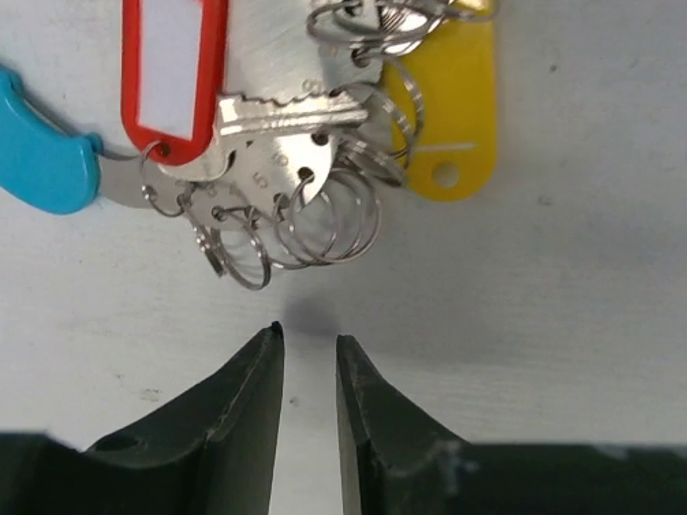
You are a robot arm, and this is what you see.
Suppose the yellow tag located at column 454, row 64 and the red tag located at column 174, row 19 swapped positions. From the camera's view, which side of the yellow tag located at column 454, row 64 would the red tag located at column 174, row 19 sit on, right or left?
Right.
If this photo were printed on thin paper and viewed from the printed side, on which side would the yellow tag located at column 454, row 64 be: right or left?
Right.
